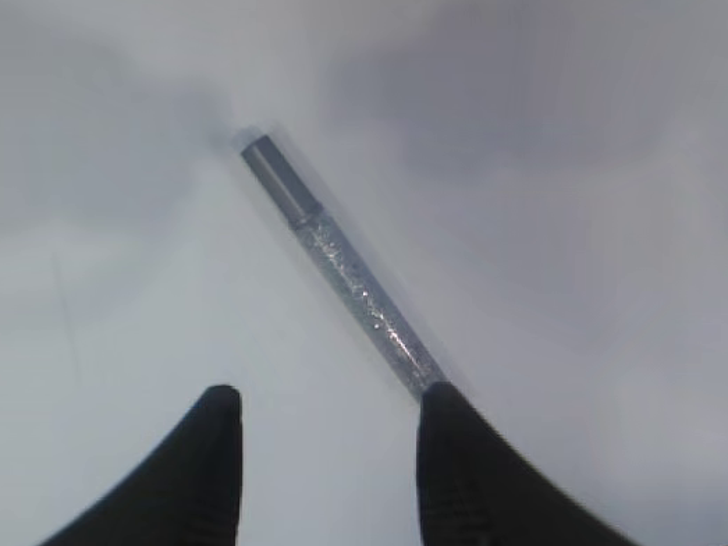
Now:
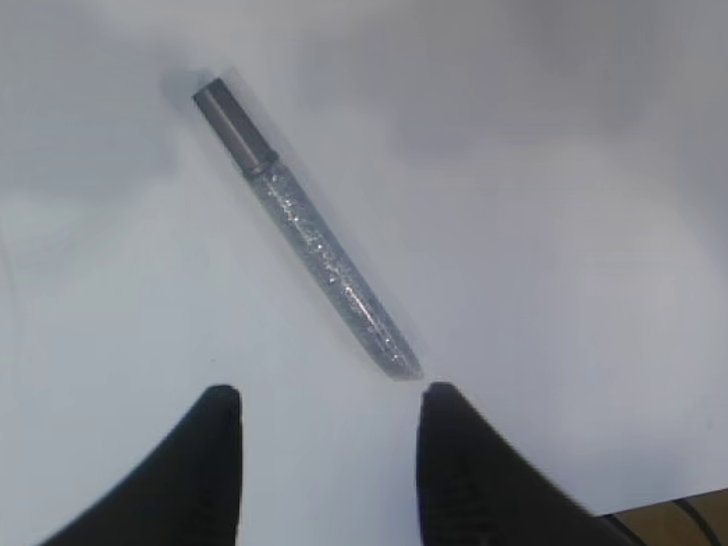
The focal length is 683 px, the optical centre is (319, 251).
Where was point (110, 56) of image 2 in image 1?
[163, 117]
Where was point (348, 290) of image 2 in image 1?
[393, 336]
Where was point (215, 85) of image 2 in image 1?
[262, 142]
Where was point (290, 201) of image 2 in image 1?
[335, 250]
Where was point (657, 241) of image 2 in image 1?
[704, 281]
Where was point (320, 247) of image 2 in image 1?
[365, 294]
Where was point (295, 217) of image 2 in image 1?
[341, 266]
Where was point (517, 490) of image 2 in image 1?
on the gripper
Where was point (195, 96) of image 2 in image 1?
[243, 153]
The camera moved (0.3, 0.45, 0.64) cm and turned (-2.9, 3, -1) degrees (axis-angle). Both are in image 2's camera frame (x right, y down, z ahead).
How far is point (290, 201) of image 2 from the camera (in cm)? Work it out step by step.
Match in image 1: (335, 250)
Lens distortion: small
With the camera's turn undone = (335, 250) rotated by (2.9, -3, 1) degrees = (300, 215)
Parallax in y = 215 - 201 = 14 px
Pixels from centre = 215 - 251 = -36 px
Depth = (focal length * move down - pixels from centre * move ahead) / parallax = (683 * 0.45 - (-36) * 0.64) / 14 = (307.35 - (-23.04)) / 14 = 330.39 / 14 = 23.6 cm
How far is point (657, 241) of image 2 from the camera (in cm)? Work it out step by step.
Match in image 1: (704, 281)
Lens distortion: small
With the camera's turn undone = (704, 281) rotated by (2.9, -3, 1) degrees = (658, 252)
Parallax in y = 252 - 241 = 11 px
Pixels from centre = 252 - 251 = 1 px
Depth = (focal length * move down - pixels from centre * move ahead) / parallax = (683 * 0.45 - 1 * 0.64) / 11 = (307.35 - 0.64) / 11 = 306.71 / 11 = 27.9 cm
